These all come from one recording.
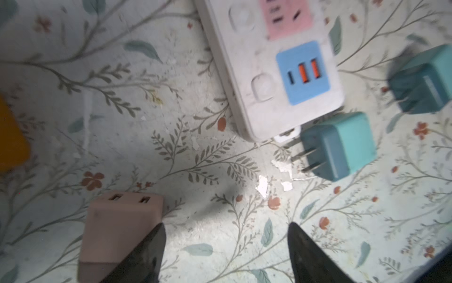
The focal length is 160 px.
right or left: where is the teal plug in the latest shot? right
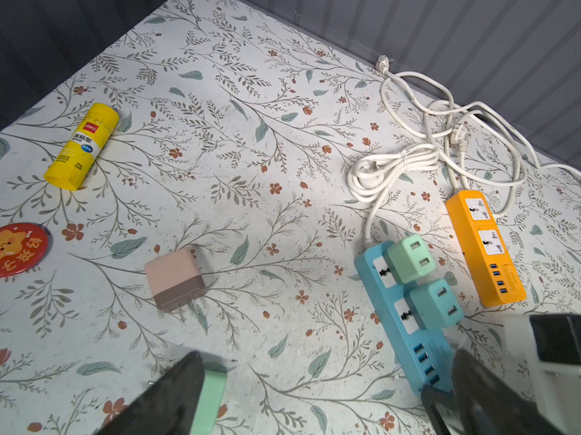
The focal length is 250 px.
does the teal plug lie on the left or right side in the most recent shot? right
